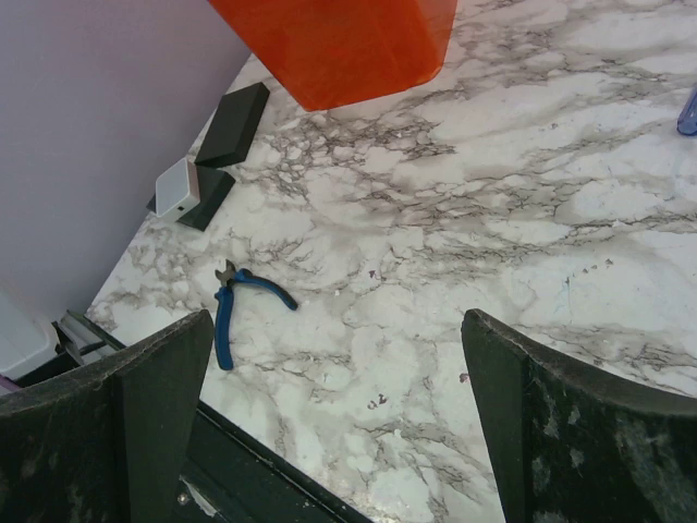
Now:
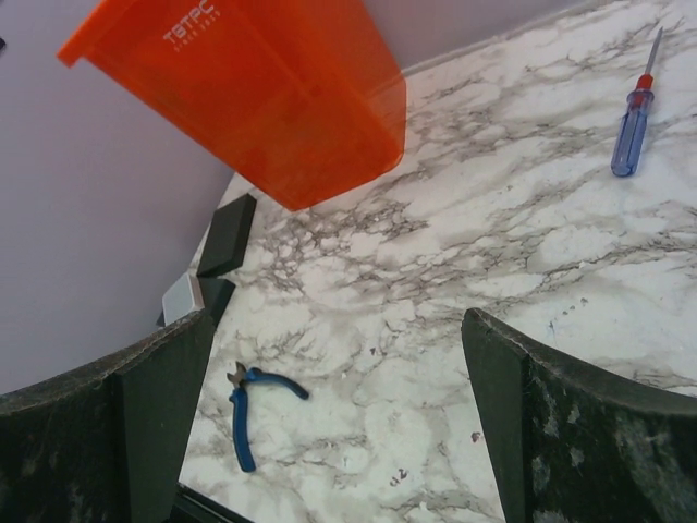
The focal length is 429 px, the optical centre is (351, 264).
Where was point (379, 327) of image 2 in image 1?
[383, 250]
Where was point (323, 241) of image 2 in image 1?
[337, 149]
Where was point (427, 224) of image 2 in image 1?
[454, 151]
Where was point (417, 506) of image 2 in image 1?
[391, 431]
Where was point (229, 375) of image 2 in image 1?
[217, 272]
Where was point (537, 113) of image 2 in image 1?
[605, 46]
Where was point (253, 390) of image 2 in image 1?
[240, 291]
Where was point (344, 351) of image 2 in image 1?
[341, 268]
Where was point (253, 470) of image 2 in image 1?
[230, 368]
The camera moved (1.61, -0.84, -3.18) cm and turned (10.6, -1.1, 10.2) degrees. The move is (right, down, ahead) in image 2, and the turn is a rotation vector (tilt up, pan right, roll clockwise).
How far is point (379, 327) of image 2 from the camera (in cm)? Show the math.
Match in image 1: (383, 250)
Lens distortion: small
Corrected for the turn = (383, 250) rotated by (-10.6, 1.1, -10.2) degrees = (396, 323)
Parallax in x = 396 - 379 = 17 px
Pixels from centre = 396 - 351 = 45 px
Depth = (focal length * move right - pixels from centre * move ahead) / parallax = (429 * 1.61 - 45 * (-3.18)) / 17 = (690.69 - (-143.1)) / 17 = 833.79 / 17 = 49.0 cm
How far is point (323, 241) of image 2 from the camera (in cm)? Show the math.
Match in image 1: (337, 149)
Lens distortion: small
Corrected for the turn = (337, 149) rotated by (-10.6, 1.1, -10.2) degrees = (333, 234)
Parallax in x = 333 - 323 = 10 px
Pixels from centre = 333 - 351 = -18 px
Depth = (focal length * move right - pixels from centre * move ahead) / parallax = (429 * 1.61 - (-18) * (-3.18)) / 10 = (690.69 - 57.24) / 10 = 633.45 / 10 = 63.3 cm
